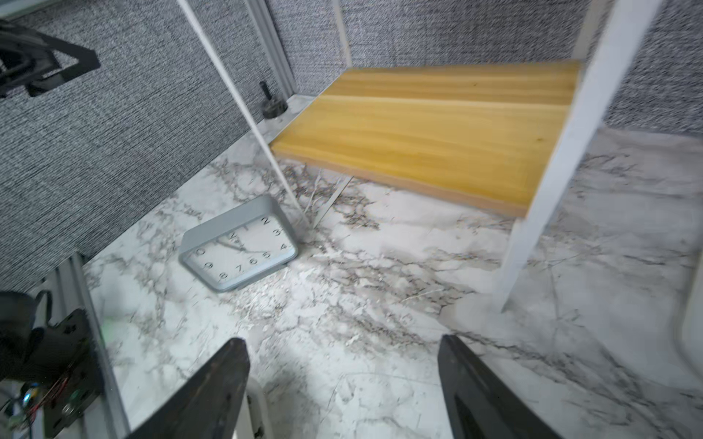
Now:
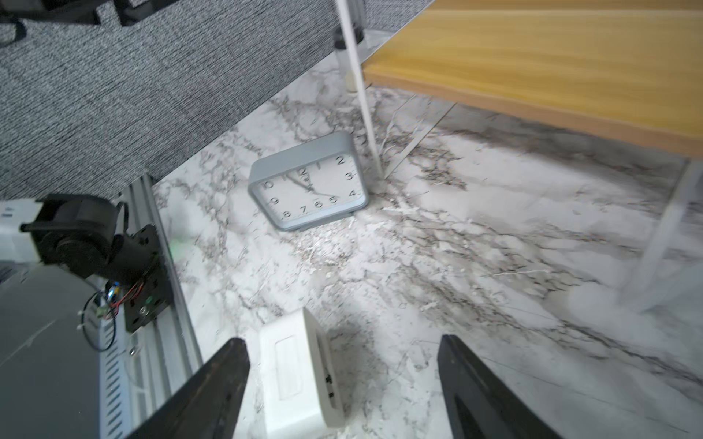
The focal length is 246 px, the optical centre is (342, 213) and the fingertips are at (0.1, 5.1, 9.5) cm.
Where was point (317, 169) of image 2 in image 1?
[246, 231]
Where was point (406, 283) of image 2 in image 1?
[333, 322]
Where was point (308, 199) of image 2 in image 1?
[242, 259]
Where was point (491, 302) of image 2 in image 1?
[401, 325]
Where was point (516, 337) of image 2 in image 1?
[420, 352]
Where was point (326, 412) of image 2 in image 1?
out of view
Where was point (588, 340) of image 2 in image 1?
[471, 342]
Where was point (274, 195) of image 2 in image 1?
[207, 260]
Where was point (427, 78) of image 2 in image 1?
[318, 153]
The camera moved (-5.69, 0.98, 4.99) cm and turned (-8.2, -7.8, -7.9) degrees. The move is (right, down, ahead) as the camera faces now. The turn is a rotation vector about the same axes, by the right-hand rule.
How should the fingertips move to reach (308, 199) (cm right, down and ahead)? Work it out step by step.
Match in image 1: (242, 259)
Lens distortion: small
With the camera's turn undone = (242, 259) rotated by (8.2, 7.8, 7.9) degrees = (277, 211)
Disparity in x = 277 − 308 = -31 px
Pixels from centre = 277 − 342 = -65 px
Depth = (focal length × move right − pixels from centre × move ahead) ÷ disparity = (246 × (-5.69) − (-65) × 4.99) ÷ (-31) = (-1399.74 − (-324.35)) ÷ (-31) = -1075.39 ÷ (-31) = 34.7 cm
Right of the camera ≈ -4.9 cm
Down from the camera ≈ -1.7 cm
Offset = (right, down, depth) − fingertips = (-4.9, -1.7, 34.7) − (0.1, 5.1, 9.5) = (-5.0, -6.8, 25.2) cm
Between the fingers? no
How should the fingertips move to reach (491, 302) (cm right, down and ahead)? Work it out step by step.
Match in image 1: (401, 325)
Lens distortion: small
With the camera's turn undone = (401, 325) rotated by (8.2, 7.8, 7.9) degrees = (420, 297)
Disparity in x = 420 − 491 = -71 px
Pixels from centre = 420 − 342 = 78 px
Depth = (focal length × move right − pixels from centre × move ahead) ÷ disparity = (246 × (-5.69) − 78 × 4.99) ÷ (-71) = (-1399.74 − 389.22) ÷ (-71) = -1788.96 ÷ (-71) = 25.2 cm
Right of the camera ≈ 15.3 cm
Down from the camera ≈ 8.6 cm
Offset = (right, down, depth) − fingertips = (15.3, 8.6, 25.2) − (0.1, 5.1, 9.5) = (15.2, 3.5, 15.7) cm
Between the fingers? no
